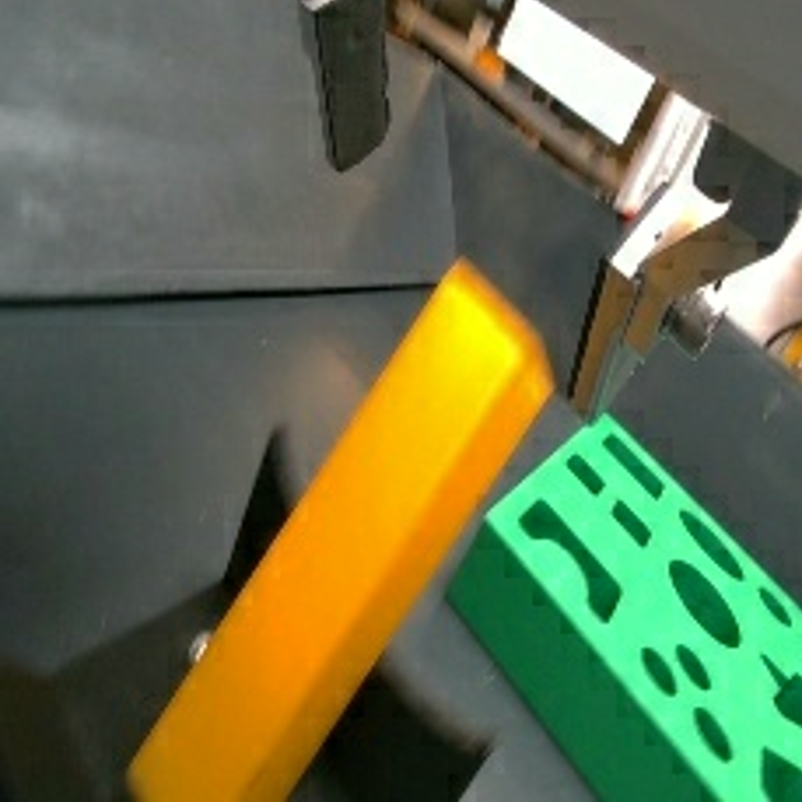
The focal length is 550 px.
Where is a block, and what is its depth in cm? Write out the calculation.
Pixel: (467, 379)
Opposite edges: (289, 522), (412, 602)
Span in pixels = sqrt((412 - 289)^2 + (602 - 522)^2) = 147 px
Physical span: about 4.3 cm
Depth = focal length * physical span / span in pixels = 550 * 4.3 / 147 = 16.1 cm
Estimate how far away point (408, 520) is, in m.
0.152
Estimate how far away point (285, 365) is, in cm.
38.6
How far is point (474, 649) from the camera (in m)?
0.303
